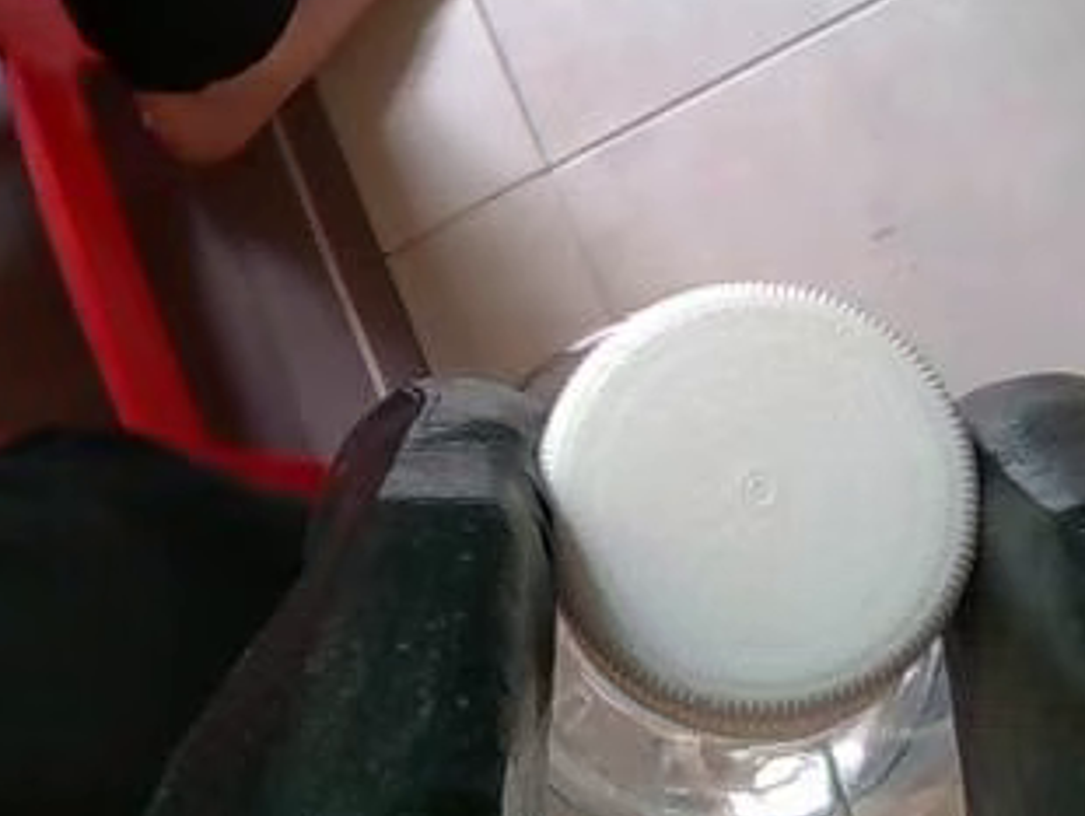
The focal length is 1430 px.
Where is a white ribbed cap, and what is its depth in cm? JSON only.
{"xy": [757, 453], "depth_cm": 8.8}
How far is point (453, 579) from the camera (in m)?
0.071
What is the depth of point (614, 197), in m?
0.722
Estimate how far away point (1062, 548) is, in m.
0.075
